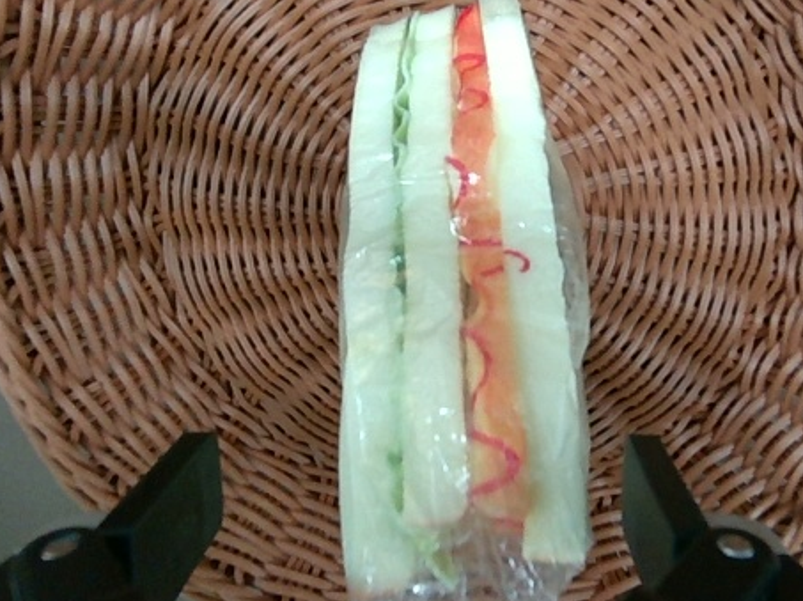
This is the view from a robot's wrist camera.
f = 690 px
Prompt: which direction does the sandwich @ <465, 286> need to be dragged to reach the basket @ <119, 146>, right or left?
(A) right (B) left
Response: B

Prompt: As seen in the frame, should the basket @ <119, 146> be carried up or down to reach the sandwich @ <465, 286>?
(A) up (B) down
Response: B

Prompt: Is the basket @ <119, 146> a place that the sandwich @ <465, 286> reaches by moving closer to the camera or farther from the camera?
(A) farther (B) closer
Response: A

